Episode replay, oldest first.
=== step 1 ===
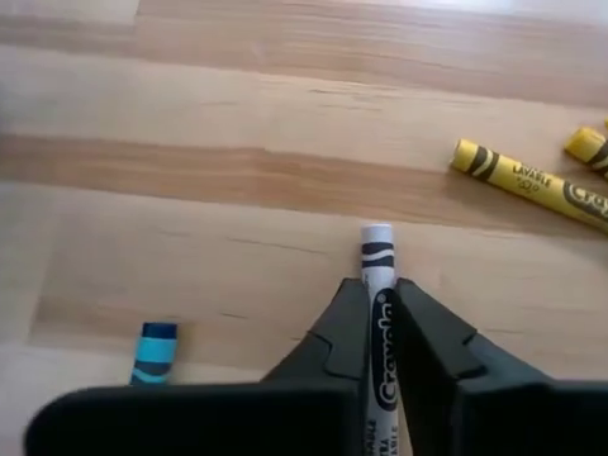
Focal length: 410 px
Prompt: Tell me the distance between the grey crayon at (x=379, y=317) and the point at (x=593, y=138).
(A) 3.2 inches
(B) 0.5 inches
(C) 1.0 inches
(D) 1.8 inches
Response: A

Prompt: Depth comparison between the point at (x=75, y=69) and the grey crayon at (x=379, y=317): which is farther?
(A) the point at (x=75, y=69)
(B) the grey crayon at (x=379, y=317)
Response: A

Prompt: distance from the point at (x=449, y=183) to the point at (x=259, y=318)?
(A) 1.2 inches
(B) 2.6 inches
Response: B

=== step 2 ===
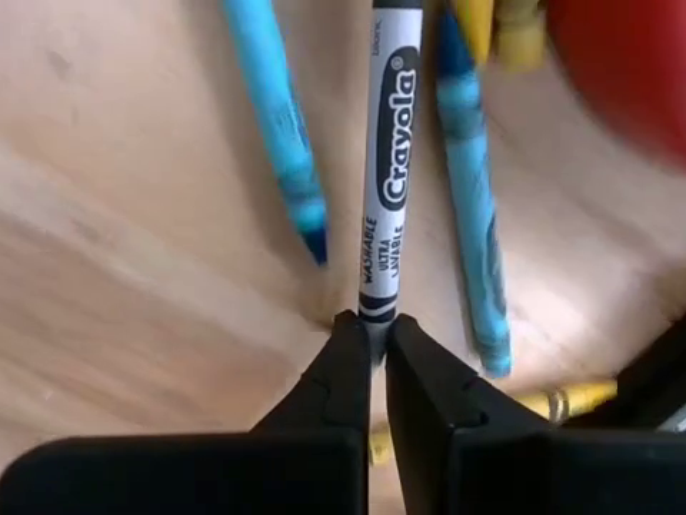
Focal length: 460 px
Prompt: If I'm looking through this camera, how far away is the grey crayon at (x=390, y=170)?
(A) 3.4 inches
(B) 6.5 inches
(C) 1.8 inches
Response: A

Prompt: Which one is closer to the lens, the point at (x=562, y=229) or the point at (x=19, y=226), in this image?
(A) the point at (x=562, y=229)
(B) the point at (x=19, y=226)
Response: B

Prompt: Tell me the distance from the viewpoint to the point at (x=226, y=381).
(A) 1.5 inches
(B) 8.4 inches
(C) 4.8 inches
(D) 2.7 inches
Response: C

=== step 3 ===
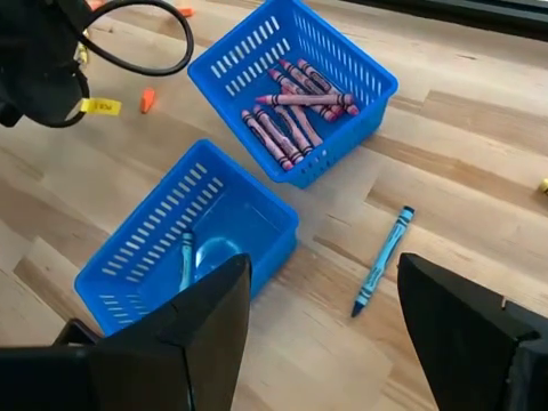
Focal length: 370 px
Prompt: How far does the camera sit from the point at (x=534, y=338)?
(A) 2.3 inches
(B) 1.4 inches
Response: A

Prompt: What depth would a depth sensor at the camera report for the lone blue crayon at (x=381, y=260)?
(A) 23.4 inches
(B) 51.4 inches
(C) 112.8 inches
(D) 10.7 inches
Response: D

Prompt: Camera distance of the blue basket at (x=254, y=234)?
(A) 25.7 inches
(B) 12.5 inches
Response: B

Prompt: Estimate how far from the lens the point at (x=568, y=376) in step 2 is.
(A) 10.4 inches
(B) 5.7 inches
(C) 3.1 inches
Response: B

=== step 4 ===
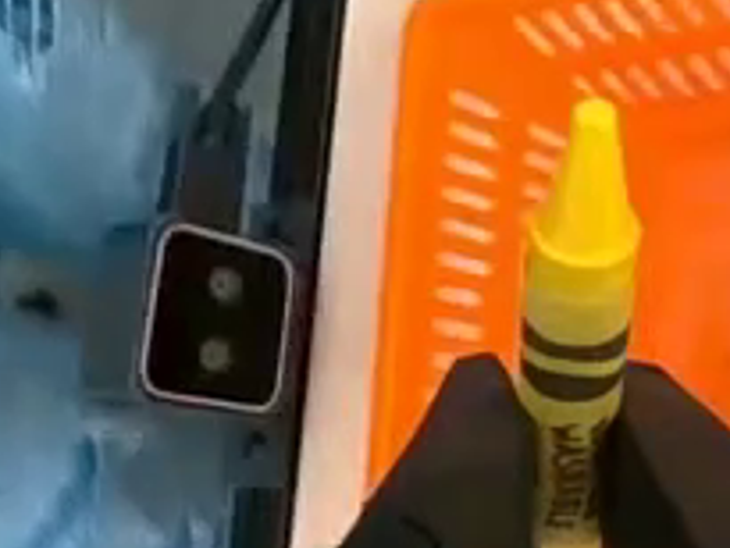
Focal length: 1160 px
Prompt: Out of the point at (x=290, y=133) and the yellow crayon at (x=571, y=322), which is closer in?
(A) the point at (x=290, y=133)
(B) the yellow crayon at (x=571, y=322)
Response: B

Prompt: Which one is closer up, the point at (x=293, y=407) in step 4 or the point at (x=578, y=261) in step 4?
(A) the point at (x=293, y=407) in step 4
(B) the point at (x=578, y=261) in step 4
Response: B

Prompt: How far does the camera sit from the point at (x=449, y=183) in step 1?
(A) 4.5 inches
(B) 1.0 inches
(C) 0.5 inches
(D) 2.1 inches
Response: A

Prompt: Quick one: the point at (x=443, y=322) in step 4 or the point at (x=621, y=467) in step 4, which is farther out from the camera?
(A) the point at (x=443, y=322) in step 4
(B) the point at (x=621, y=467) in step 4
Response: A

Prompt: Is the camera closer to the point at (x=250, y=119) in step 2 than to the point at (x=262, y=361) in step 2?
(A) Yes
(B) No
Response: A

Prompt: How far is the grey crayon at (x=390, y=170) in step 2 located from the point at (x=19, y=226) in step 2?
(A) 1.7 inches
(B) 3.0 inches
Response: B

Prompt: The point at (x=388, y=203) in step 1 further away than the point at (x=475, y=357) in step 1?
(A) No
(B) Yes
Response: B

